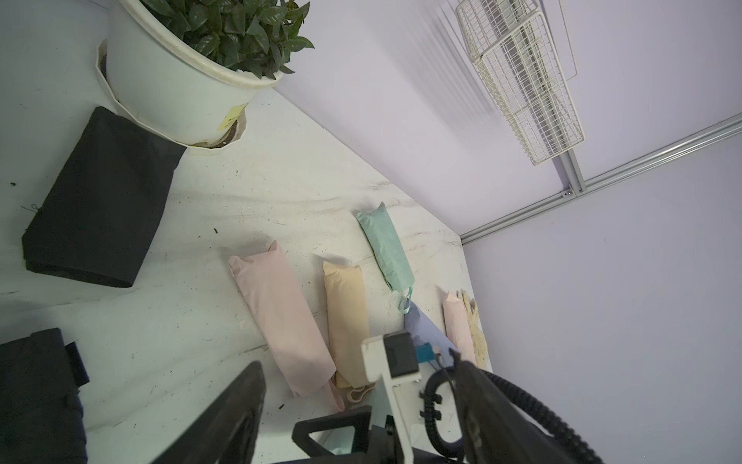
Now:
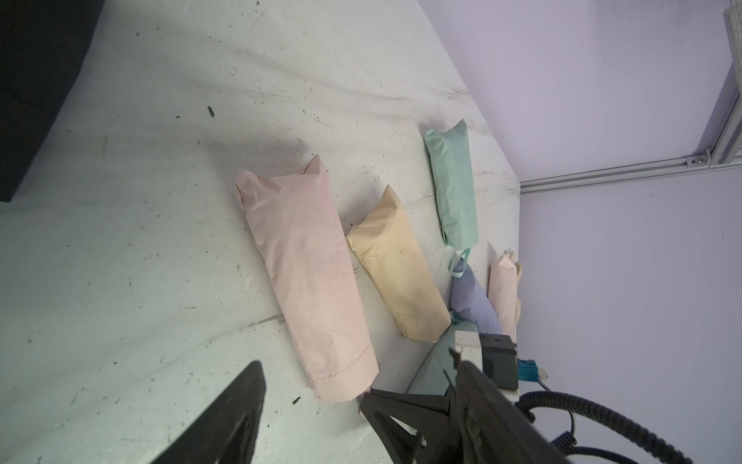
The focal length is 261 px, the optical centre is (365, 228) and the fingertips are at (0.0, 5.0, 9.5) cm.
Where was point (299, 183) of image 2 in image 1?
[264, 256]
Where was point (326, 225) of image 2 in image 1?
[286, 279]
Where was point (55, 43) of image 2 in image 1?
[152, 216]
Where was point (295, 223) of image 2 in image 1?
[264, 279]
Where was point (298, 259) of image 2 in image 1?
[269, 300]
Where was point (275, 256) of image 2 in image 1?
[255, 300]
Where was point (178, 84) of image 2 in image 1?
[199, 220]
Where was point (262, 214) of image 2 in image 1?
[244, 277]
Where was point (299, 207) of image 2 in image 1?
[266, 270]
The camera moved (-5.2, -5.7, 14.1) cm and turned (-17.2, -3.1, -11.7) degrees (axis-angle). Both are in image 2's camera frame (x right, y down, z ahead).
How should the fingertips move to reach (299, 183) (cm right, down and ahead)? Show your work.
Same point in image 1: (264, 256)
Lens distortion: small, but non-square pixels can throw off triangulation
Depth by eye ~ 17.8 cm
Right of the camera ~ -4.5 cm
Down from the camera ~ -2.9 cm
From the fingertips = (right, down, depth) - fingertips = (-4.5, -2.9, 17.8) - (0.0, 5.0, 9.5) = (-4.5, -7.9, 8.3) cm
Between the fingers? no
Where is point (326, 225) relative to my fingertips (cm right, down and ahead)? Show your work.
Same point in image 1: (286, 279)
Lens distortion: small, but non-square pixels can throw off triangulation
Depth by eye ~ 19.1 cm
Right of the camera = (x - centre x) * depth / focal length = (326 - 365) * 19.1 / 261 = -2.9 cm
Down from the camera = (y - centre y) * depth / focal length = (225 - 228) * 19.1 / 261 = -0.2 cm
From the fingertips = (right, down, depth) - fingertips = (-2.9, -0.2, 19.1) - (0.0, 5.0, 9.5) = (-2.9, -5.2, 9.6) cm
Between the fingers? no
